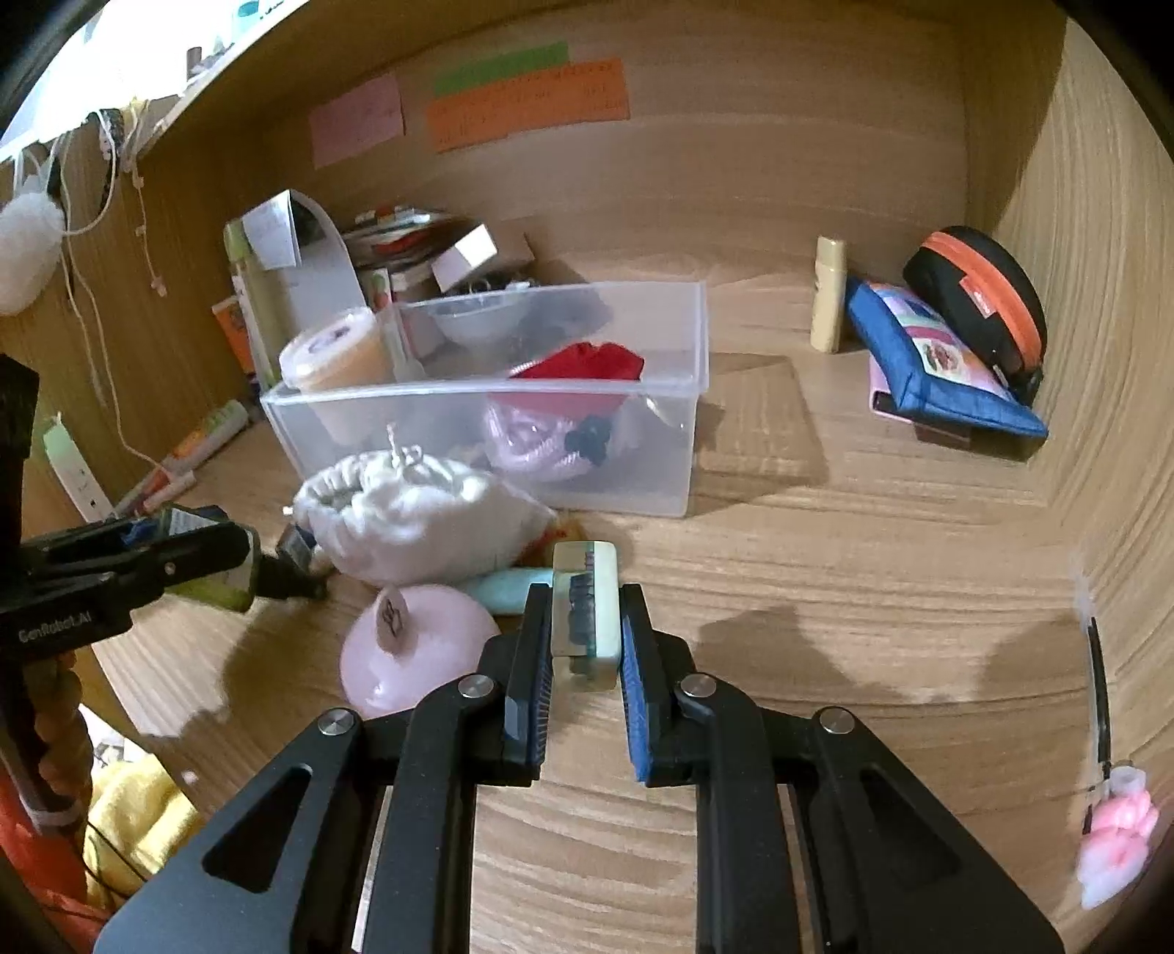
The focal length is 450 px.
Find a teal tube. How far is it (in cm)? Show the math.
Location: (507, 587)
Endpoints: (503, 570), (514, 615)
Size in the image = √((514 − 503)² + (615 − 570)²) = 46 px
True size ≈ 1.9 cm
Depth = focal length × true size / size in the image = 450 × 1.9 / 46 = 18.6 cm
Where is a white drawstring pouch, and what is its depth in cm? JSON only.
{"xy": [419, 521], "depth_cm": 15.1}
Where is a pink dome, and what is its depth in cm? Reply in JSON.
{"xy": [419, 653], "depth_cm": 12.9}
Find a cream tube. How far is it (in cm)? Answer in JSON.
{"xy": [830, 293], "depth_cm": 30.6}
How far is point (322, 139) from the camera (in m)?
0.357
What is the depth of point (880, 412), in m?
0.264
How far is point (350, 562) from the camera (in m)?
0.150
